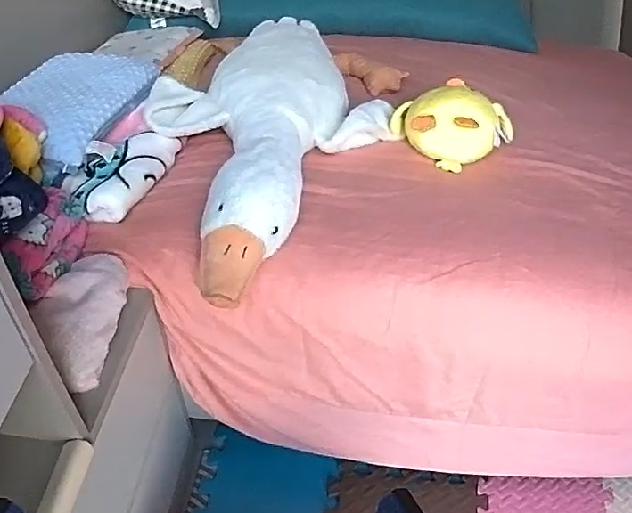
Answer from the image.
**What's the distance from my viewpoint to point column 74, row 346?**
Around 623 millimetres.

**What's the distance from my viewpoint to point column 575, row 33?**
Around 3468 millimetres.

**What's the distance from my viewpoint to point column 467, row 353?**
Around 779 millimetres.

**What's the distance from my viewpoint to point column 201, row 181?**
Around 914 millimetres.

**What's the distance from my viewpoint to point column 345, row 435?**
Around 901 millimetres.

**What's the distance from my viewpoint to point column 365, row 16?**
Around 1653 millimetres.

